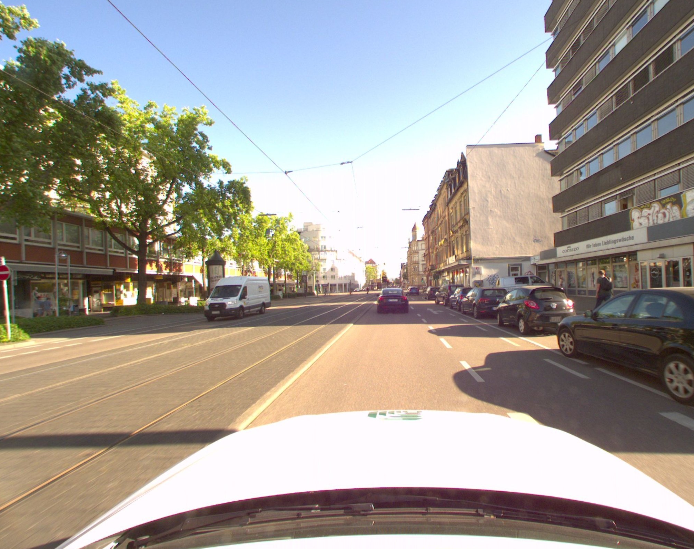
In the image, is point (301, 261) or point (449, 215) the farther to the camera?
point (301, 261)

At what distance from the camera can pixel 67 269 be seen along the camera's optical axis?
28.5 m

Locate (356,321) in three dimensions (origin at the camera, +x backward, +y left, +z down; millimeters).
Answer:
(-15099, -537, 2087)

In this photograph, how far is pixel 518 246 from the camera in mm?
32035

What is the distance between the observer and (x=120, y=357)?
9424mm

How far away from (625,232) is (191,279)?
158ft

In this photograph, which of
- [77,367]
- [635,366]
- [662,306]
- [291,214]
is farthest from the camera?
[291,214]

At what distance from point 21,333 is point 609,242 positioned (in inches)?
1140

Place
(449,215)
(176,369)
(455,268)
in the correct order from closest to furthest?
1. (176,369)
2. (455,268)
3. (449,215)

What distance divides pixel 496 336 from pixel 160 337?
12576 millimetres

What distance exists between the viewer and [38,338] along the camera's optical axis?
16475 millimetres

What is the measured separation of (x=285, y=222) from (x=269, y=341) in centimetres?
5068

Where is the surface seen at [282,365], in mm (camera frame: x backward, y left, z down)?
(-7151, 1281, 1879)

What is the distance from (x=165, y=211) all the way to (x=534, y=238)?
34.8 m

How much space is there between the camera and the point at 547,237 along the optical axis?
1265 inches

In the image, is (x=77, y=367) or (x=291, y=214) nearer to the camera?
(x=77, y=367)

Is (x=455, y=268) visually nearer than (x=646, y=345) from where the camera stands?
No

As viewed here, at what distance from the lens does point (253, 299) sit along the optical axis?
23139 mm

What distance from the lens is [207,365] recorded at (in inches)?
309

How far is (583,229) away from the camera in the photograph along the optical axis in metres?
21.7

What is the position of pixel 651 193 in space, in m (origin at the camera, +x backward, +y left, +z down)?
(-15.94, -16.28, -4.29)

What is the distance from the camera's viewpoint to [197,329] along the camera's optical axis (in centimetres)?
1629

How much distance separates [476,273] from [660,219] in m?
18.5
